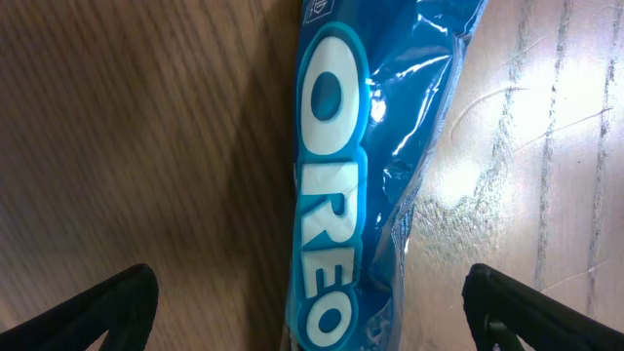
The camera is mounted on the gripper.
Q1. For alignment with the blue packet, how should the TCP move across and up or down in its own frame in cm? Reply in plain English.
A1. In the wrist camera view, aligning the jaws with the blue packet takes a move of 1.7 cm right and 6.6 cm up.

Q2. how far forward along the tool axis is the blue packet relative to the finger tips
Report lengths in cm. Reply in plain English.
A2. The fingertips would draw level with the blue packet after a forward move of 0.5 cm.

